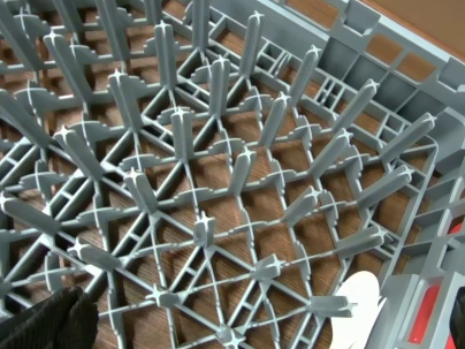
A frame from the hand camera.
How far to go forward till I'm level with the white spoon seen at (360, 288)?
The gripper's remaining advance to be level with the white spoon seen at (360, 288) is 0.163 meters.
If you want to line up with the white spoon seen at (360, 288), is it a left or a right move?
For alignment with the white spoon seen at (360, 288), the direction of travel is right.
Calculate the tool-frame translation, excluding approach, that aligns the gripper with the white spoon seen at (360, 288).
Aligning the claw with the white spoon seen at (360, 288) in gripper coordinates takes 0.073 meters right and 0.143 meters down.
